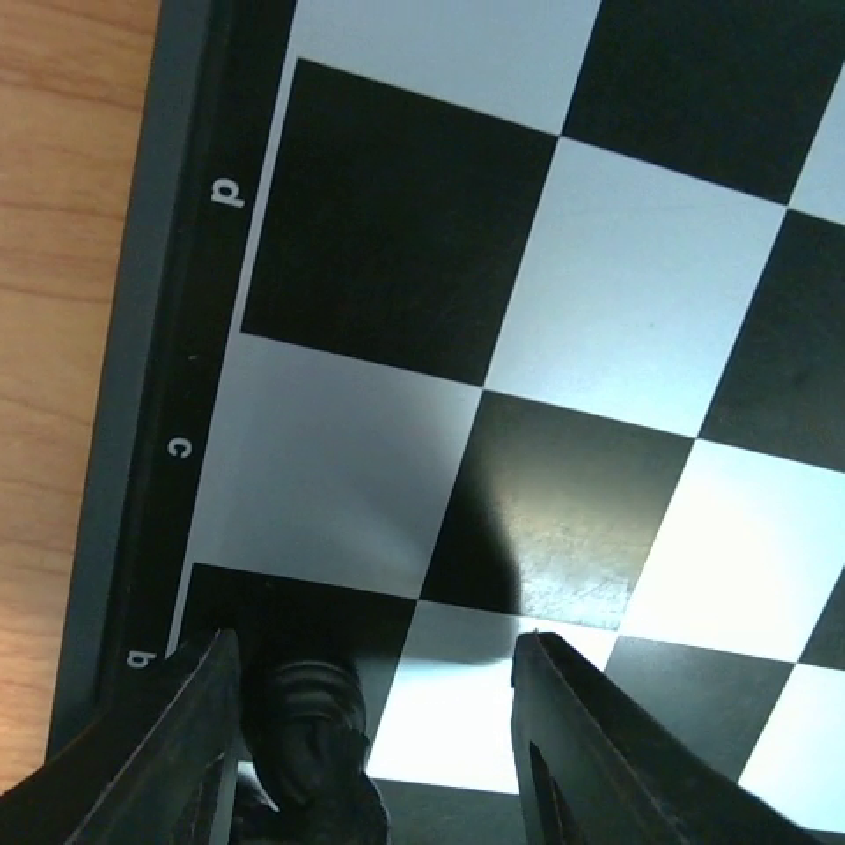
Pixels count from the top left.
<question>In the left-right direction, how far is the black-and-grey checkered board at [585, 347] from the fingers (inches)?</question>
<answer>1.0 to the right</answer>
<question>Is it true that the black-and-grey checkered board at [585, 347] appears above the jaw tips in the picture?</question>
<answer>yes</answer>
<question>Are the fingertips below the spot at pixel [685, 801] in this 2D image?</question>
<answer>no</answer>
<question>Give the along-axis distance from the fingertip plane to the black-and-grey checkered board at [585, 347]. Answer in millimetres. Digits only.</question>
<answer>13</answer>
